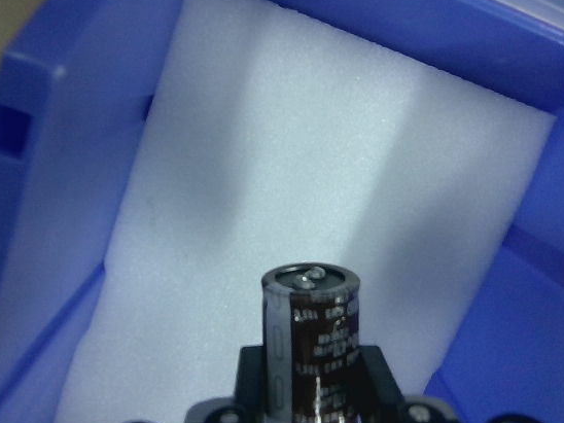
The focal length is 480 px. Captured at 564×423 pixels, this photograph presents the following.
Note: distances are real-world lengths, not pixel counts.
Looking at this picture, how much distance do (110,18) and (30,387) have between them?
0.157 metres

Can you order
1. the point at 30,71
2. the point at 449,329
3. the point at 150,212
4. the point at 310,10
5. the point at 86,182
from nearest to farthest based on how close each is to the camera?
1. the point at 30,71
2. the point at 86,182
3. the point at 310,10
4. the point at 150,212
5. the point at 449,329

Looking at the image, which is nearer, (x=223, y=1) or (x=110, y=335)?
(x=223, y=1)

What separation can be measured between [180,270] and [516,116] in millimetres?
192

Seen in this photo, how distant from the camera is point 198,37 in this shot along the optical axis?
0.226m

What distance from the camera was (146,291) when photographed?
25.8 centimetres

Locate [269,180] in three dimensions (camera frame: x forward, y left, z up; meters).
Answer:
(0.245, 0.007, 0.016)

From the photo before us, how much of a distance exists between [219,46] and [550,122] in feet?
0.568

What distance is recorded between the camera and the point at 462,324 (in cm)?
27.6

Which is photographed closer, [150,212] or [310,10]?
[310,10]

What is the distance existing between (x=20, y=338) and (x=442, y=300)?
20.9 centimetres

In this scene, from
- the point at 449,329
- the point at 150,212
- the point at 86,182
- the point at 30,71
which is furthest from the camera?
the point at 449,329

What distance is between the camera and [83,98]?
14.9 centimetres

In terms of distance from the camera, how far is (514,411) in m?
0.230

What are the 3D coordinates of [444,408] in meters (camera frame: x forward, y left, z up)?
(0.117, -0.039, -0.048)

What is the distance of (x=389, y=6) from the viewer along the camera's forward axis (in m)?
0.196

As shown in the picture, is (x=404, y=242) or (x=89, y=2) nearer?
(x=89, y=2)

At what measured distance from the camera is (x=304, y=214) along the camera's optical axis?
25.1 centimetres

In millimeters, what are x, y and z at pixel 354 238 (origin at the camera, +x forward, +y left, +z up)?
(256, -39, -14)

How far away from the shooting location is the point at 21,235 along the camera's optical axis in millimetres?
139

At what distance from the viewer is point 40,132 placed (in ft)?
0.416

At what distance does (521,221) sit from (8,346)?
24.0cm

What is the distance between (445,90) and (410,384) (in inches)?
6.70
